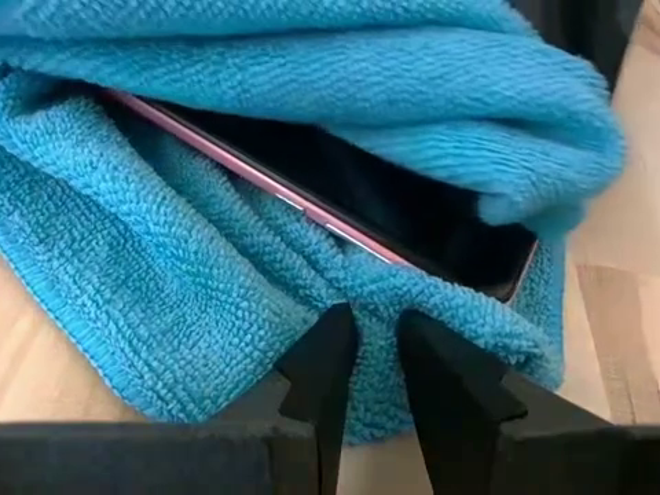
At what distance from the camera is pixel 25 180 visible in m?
0.112

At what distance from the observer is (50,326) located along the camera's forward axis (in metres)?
0.098

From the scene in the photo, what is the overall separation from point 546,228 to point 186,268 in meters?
0.093

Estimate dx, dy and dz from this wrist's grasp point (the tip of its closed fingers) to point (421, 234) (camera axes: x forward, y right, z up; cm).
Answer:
(0.7, 1.3, 2.3)

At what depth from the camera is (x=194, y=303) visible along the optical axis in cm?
10.2

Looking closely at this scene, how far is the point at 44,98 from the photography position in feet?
0.389

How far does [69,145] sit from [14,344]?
0.157 feet

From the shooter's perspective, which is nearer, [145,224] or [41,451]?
[41,451]

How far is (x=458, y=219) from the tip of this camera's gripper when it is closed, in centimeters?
3.8

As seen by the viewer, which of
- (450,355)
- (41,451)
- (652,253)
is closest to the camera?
(41,451)

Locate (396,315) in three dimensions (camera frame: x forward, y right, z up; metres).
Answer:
(0.105, 0.016, -0.016)

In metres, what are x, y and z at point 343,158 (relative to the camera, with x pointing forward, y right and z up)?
(0.123, 0.004, 0.025)

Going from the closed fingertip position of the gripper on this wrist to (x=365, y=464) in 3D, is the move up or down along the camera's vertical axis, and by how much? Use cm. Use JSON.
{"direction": "down", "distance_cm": 2.4}

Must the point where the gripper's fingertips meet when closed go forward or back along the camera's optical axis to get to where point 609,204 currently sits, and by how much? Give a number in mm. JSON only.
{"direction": "forward", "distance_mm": 26}

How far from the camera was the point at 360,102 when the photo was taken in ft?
0.332

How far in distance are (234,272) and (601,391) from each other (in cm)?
9.1

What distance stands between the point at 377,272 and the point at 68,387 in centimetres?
7.2

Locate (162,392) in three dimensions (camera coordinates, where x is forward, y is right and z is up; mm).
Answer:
(91, -34, -30)

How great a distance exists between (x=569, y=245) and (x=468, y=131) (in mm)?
50

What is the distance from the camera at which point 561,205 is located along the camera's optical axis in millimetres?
110

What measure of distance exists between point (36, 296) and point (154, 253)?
0.087 feet

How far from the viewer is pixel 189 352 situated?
0.314 ft

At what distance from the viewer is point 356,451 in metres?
0.091

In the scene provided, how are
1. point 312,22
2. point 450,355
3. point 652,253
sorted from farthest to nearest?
point 652,253 > point 312,22 > point 450,355

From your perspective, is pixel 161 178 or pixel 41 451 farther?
pixel 161 178

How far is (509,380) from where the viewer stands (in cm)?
6.9

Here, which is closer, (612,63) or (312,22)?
(312,22)
